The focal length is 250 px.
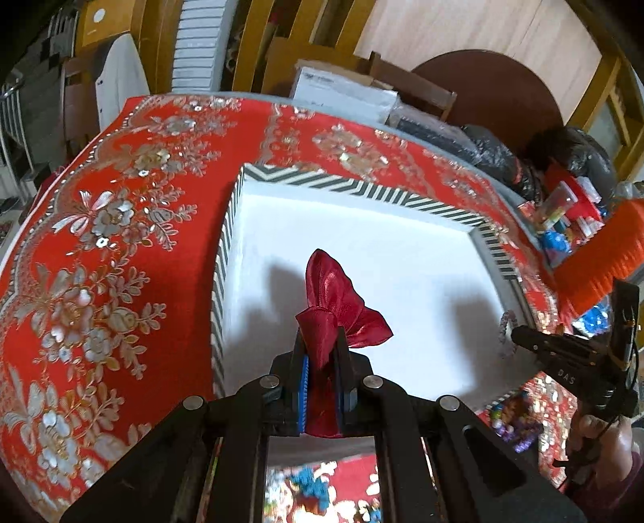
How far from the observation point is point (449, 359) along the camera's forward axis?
19.0 cm

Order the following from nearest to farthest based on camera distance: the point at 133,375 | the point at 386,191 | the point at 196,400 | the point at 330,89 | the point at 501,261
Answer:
the point at 196,400 → the point at 133,375 → the point at 386,191 → the point at 501,261 → the point at 330,89

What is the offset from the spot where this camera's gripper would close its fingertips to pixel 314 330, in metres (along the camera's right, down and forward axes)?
(-0.003, -0.008, -0.021)

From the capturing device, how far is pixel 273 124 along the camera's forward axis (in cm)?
34.3

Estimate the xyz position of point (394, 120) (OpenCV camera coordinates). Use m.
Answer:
(0.187, -0.391, 0.541)

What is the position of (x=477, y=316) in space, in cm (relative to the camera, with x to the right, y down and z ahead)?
(17.2, 5.0, 23.2)

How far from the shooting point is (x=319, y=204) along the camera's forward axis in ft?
0.809

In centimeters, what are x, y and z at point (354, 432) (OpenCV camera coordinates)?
(1.0, 5.1, 6.6)

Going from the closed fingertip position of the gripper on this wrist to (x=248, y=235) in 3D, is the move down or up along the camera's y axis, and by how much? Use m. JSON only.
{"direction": "up", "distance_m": 0.064}

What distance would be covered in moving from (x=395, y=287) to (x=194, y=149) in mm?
284

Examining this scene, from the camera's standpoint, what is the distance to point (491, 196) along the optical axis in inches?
19.30

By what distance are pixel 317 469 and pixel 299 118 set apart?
472 mm

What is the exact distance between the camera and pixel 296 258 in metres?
0.202

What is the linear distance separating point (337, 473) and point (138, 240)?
23.3 cm

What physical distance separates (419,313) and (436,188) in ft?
0.903

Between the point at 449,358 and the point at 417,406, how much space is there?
5.97 inches

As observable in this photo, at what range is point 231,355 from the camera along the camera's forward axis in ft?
0.473

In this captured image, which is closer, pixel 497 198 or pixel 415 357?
pixel 415 357

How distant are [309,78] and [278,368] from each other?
0.618m

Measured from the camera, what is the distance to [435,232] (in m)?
0.290

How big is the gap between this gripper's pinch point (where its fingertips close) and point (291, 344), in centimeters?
4.0

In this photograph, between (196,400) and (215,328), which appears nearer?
(196,400)

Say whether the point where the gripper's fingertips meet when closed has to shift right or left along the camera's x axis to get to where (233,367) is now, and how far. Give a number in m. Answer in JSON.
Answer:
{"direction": "left", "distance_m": 0.056}

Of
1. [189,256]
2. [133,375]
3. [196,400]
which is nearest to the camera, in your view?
[196,400]

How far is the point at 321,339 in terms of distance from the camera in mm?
105

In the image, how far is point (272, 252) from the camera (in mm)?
199

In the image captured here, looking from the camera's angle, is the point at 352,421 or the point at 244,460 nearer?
the point at 244,460
